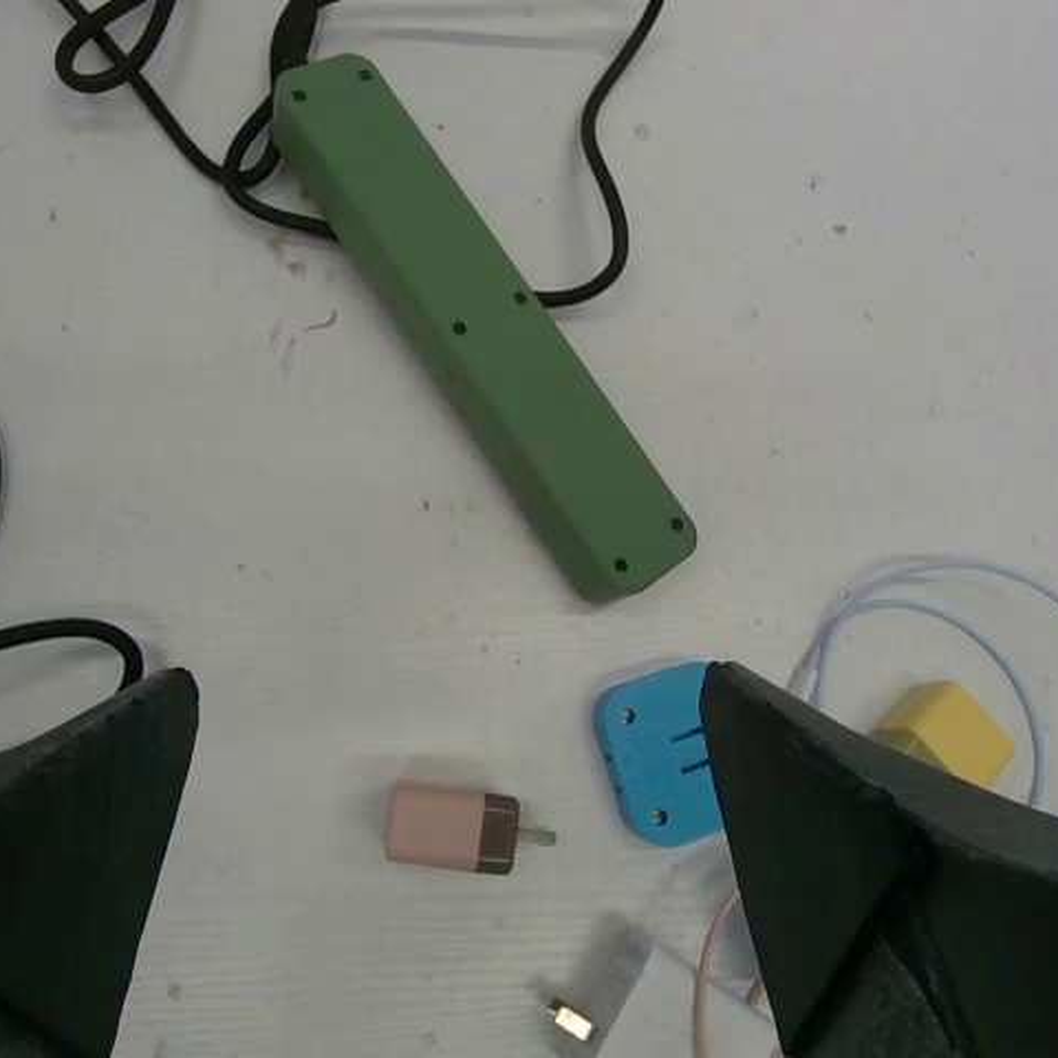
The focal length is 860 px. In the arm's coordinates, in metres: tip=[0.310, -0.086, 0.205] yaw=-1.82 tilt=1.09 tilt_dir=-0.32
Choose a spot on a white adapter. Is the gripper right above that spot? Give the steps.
White adapter: pixel (633, 1015)
Spot straight below the gripper: (405, 717)
Offset right in the picture: about 0.079 m
Offset up in the picture: about -0.102 m
Picture right, in the arm's axes = (cos(yaw), sin(yaw)) = (cos(-1.82), sin(-1.82)) = (-0.247, -0.969)
Picture up, in the arm's axes = (-sin(yaw), cos(yaw)) = (0.969, -0.247)
Move = offset right * picture right + offset up * picture up = 0.079 * (-0.247, -0.969) + (-0.102) * (0.969, -0.247) = (-0.118, -0.051) m
Target = tip + move = (0.310, -0.086) + (-0.118, -0.051) = (0.192, -0.137) m
Length of the move = sqrt((-0.118)^2 + (-0.051)^2) = 0.129 m
Lined up (within 0.02 m)? 0.129 >= 0.02, so no
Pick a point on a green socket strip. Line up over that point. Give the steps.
Green socket strip: pixel (560, 446)
Spot straight below the gripper: (405, 717)
Offset right in the picture: about 0.056 m
Offset up in the picture: about 0.102 m
Picture right, in the arm's axes = (cos(yaw), sin(yaw)) = (cos(-1.82), sin(-1.82)) = (-0.247, -0.969)
Picture up, in the arm's axes = (-sin(yaw), cos(yaw)) = (0.969, -0.247)
Move = offset right * picture right + offset up * picture up = 0.056 * (-0.247, -0.969) + 0.102 * (0.969, -0.247) = (0.085, -0.079) m
Target = tip + move = (0.310, -0.086) + (0.085, -0.079) = (0.395, -0.165) m
Length of the move = sqrt(0.085^2 + (-0.079)^2) = 0.116 m
Lined up to begin with (within 0.02 m)? 0.116 >= 0.02, so no
